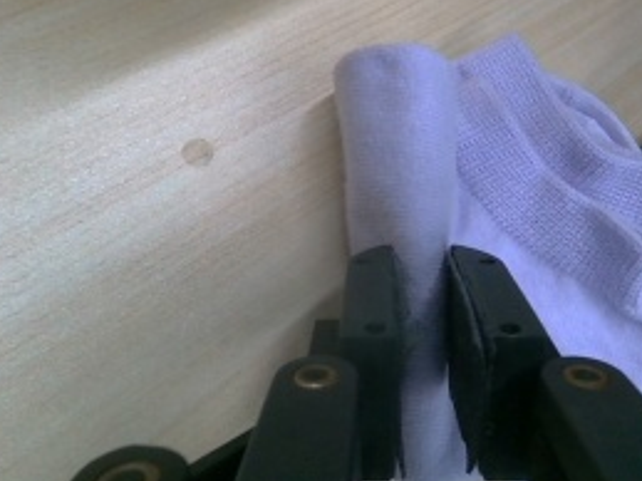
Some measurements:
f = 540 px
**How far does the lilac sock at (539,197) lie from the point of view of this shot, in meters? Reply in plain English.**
Its depth is about 0.125 metres.

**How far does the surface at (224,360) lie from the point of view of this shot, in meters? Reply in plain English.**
Its depth is about 0.115 metres.

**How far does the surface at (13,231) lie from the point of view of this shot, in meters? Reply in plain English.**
Its depth is about 0.105 metres.

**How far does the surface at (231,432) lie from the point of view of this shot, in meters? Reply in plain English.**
Its depth is about 0.114 metres.

